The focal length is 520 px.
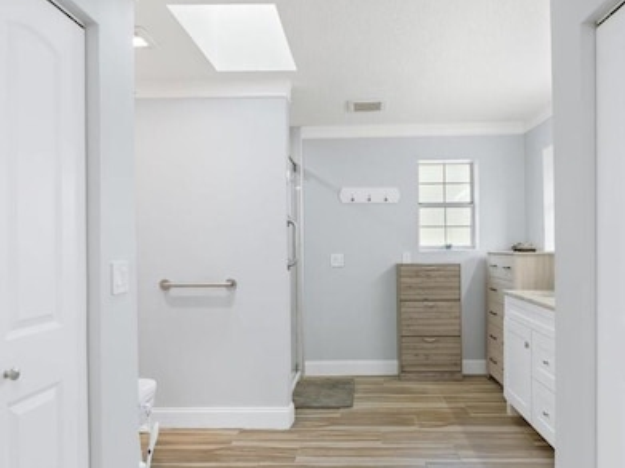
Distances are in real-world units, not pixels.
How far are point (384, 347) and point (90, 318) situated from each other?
11.6 feet

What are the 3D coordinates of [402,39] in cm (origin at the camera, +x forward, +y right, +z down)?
(281, 49, -105)

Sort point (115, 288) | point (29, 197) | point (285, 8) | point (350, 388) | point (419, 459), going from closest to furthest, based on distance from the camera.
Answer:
point (29, 197) < point (115, 288) < point (285, 8) < point (419, 459) < point (350, 388)

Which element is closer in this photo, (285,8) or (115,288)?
(115,288)

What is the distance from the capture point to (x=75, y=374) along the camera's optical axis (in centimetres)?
178

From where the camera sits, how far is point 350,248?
505 centimetres

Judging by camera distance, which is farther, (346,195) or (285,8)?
(346,195)

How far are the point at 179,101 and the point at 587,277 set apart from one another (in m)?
2.86

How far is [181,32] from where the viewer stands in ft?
9.13

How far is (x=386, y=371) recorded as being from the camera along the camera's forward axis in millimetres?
4955

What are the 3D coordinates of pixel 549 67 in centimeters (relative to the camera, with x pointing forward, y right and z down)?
(327, 152, -106)

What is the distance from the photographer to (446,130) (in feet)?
16.3

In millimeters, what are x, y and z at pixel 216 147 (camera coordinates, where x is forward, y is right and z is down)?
(3639, -651, -590)

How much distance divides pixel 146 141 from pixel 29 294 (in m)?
2.30

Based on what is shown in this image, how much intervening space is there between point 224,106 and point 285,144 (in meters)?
0.49

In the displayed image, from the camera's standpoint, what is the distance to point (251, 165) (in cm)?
362

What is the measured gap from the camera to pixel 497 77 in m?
3.49

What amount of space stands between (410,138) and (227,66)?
7.34ft

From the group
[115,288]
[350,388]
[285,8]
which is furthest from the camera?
[350,388]

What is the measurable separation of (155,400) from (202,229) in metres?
1.23

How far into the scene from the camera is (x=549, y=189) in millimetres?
4424

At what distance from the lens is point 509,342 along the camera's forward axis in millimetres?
3708

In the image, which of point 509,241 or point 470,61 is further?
point 509,241
